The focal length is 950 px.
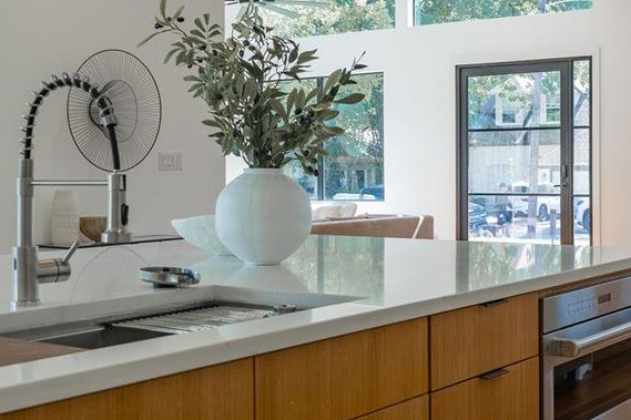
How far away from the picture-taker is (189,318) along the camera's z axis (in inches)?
68.8

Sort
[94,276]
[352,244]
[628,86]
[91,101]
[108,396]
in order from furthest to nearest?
[628,86] → [91,101] → [352,244] → [94,276] → [108,396]

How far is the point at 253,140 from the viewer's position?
212cm

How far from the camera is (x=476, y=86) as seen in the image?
402 inches

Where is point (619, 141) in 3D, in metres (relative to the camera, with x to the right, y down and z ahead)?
(3.06, -0.69, 9.37)

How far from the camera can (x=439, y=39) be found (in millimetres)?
10380

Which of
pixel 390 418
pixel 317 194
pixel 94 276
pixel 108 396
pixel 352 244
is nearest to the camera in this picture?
pixel 108 396

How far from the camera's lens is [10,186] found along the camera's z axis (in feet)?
15.3

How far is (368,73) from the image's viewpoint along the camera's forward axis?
1098 cm

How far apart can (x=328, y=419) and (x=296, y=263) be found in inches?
34.0

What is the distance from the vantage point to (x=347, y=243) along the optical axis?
9.33 feet

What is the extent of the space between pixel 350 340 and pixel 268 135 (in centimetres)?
75

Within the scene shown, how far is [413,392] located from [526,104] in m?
8.63

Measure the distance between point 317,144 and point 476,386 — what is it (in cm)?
70

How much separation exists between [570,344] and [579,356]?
62 millimetres

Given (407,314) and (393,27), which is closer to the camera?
(407,314)

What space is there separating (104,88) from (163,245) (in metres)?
2.50

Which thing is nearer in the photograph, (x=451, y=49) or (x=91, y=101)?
(x=91, y=101)

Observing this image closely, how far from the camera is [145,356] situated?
1.16 metres

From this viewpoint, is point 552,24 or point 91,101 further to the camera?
point 552,24

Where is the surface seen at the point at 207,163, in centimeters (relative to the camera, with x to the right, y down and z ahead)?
(-64, -28, 569)

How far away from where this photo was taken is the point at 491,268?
2098mm

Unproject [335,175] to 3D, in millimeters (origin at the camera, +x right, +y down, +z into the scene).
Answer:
(242, -416, 11409)
